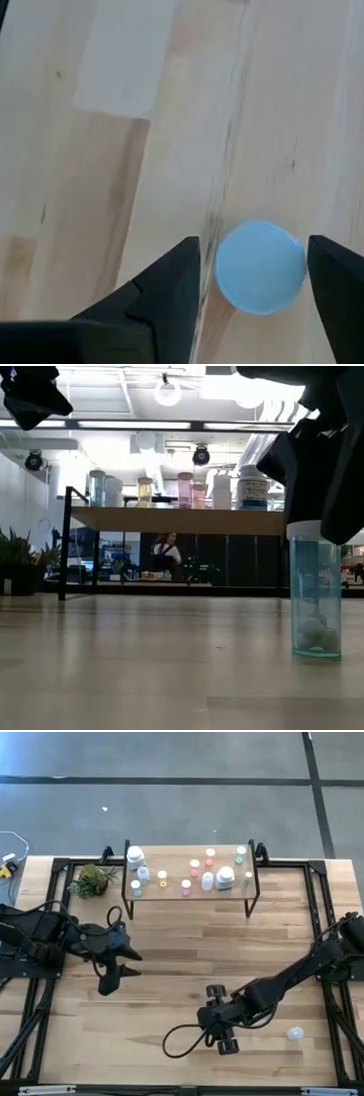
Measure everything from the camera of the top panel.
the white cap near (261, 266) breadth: 2.6 cm
